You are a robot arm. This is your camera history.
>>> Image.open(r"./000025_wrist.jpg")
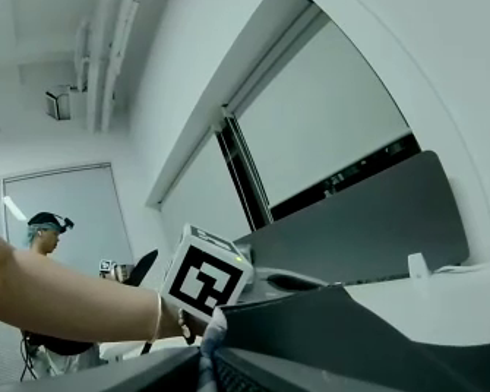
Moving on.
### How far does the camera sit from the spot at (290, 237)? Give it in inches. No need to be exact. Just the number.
28

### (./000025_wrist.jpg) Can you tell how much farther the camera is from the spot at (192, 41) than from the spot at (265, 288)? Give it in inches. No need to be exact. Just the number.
37

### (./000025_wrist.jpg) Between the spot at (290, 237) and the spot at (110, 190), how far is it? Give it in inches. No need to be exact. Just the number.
81

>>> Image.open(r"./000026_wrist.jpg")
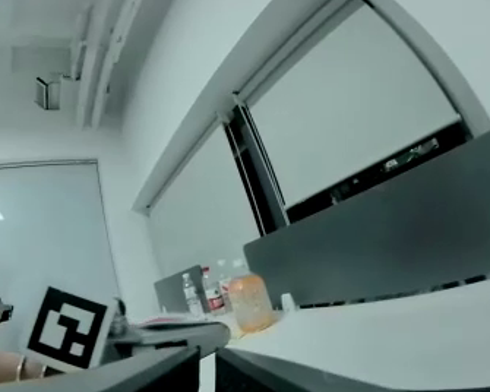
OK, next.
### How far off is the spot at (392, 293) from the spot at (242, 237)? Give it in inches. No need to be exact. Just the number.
29

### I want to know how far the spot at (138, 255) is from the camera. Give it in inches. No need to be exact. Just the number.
69

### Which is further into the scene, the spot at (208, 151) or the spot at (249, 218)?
spot at (208, 151)

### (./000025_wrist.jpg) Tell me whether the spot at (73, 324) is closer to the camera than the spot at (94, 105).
yes

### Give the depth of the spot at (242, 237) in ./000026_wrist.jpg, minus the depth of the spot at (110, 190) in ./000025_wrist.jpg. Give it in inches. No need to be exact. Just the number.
-38

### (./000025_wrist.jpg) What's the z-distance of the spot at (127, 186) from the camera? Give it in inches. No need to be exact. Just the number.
85

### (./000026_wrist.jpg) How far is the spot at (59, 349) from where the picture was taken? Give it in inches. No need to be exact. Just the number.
4

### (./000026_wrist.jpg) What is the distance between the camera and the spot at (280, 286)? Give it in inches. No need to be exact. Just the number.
26

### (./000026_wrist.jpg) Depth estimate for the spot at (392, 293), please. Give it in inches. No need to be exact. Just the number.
17

